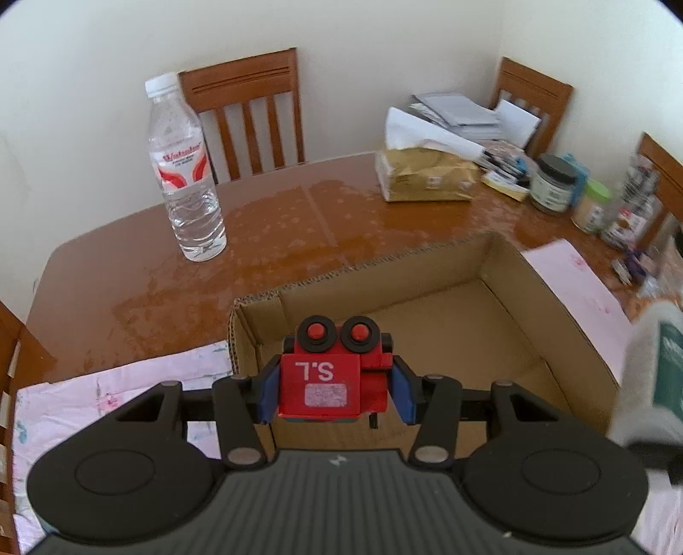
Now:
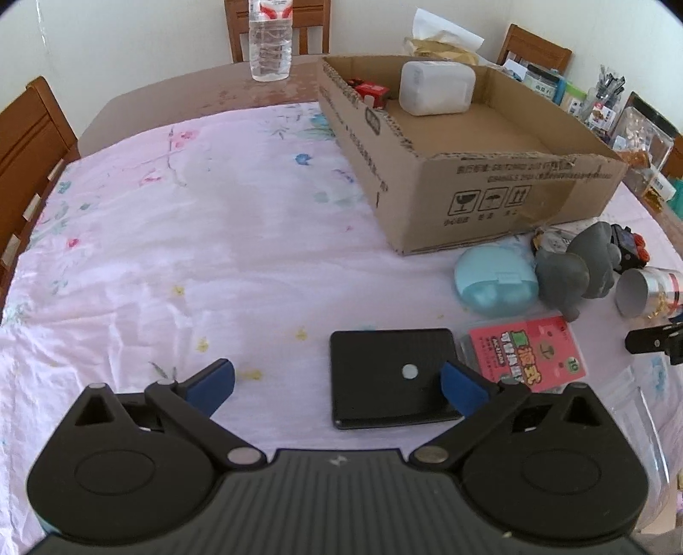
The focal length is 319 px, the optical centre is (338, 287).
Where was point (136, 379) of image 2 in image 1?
out of view
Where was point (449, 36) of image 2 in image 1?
[435, 144]
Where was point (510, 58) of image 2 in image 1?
[504, 98]
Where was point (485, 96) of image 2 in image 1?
[481, 267]
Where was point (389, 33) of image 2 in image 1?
[368, 87]
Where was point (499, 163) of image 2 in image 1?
out of view
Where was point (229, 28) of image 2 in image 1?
hidden
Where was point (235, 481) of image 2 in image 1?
on the gripper
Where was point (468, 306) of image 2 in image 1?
out of view
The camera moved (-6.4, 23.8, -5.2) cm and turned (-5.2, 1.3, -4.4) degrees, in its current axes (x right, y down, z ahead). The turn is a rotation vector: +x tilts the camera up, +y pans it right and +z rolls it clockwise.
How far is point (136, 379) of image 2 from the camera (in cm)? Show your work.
Same point in image 1: out of view, so can't triangulate
Depth by eye ≈ 14.1 cm
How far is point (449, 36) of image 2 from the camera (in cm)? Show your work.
Same point in image 1: (435, 144)
Lens distortion: too large to triangulate
Depth by eye ≈ 40.6 cm
